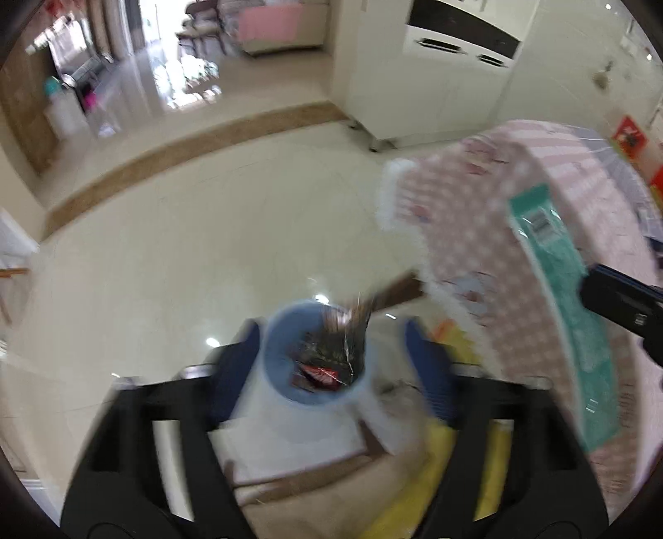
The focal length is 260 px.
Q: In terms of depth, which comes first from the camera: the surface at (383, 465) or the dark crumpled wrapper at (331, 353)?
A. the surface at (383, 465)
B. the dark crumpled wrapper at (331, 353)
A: A
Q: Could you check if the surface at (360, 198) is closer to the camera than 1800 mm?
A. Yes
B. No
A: A
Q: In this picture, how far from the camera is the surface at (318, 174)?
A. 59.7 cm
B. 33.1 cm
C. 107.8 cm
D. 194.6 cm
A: C
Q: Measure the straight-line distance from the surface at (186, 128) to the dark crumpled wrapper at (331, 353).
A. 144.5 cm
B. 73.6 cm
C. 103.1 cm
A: A
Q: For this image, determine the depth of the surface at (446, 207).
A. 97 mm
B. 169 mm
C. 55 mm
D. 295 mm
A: D
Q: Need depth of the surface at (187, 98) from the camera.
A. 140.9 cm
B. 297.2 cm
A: A
